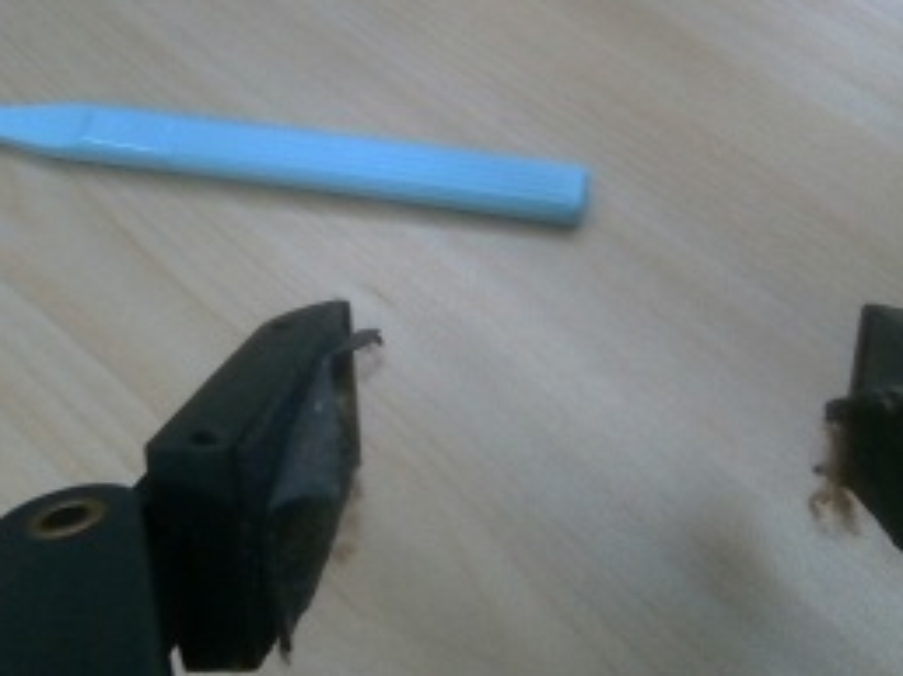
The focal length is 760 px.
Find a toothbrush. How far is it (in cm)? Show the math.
Location: (246, 155)
Edge pixels: (183, 173), (191, 118)
Size in pixels = sqrt((191 - 183)**2 + (173 - 118)**2) = 56 px
Real size ~ 1.2 cm
Distance from the camera = focal length * real size / size in pixels = 760 * 1.2 / 56 = 16.3 cm
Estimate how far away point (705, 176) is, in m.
0.16
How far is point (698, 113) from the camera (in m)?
0.17
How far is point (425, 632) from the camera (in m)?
0.12
